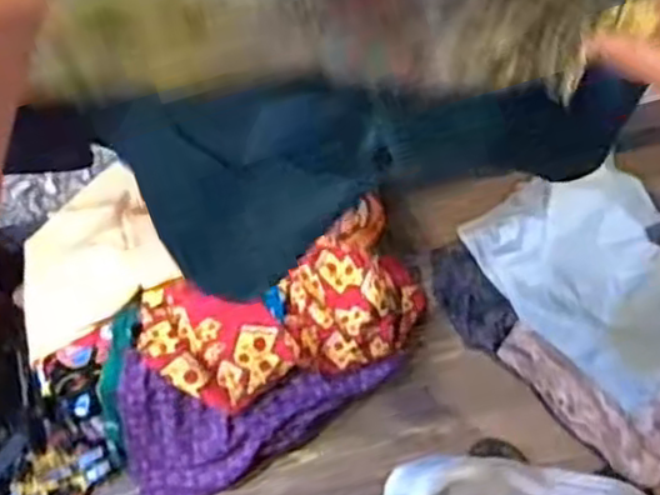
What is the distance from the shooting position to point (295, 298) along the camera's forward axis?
1411mm

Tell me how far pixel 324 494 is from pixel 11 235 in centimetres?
70.2

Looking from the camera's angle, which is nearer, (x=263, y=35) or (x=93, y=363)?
(x=263, y=35)

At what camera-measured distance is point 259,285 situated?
0.715 metres

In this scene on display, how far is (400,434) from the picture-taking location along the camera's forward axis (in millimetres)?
1493

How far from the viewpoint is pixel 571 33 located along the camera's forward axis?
0.395m

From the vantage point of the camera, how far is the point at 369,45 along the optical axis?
40.0 centimetres

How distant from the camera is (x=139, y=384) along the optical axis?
4.327 feet

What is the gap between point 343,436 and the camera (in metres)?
1.495

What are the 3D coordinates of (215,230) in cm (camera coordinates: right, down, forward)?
(-8.7, -1.3, 66.1)

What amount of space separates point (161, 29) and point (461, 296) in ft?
3.864

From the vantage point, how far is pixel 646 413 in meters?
1.442

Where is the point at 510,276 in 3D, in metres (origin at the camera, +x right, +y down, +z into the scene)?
(0.314, 0.051, 1.488)

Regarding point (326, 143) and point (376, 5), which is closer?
point (376, 5)

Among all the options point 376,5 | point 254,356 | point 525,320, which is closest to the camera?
point 376,5

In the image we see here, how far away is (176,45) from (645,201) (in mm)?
1247

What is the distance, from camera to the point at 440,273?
4.997 feet

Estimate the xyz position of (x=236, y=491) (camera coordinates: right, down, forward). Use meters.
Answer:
(-0.158, 0.416, 1.469)

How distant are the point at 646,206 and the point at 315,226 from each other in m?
0.962

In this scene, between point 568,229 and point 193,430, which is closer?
point 193,430

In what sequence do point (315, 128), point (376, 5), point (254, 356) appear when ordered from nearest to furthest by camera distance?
point (376, 5)
point (315, 128)
point (254, 356)

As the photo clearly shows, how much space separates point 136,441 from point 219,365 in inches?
7.63

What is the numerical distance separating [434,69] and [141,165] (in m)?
0.252
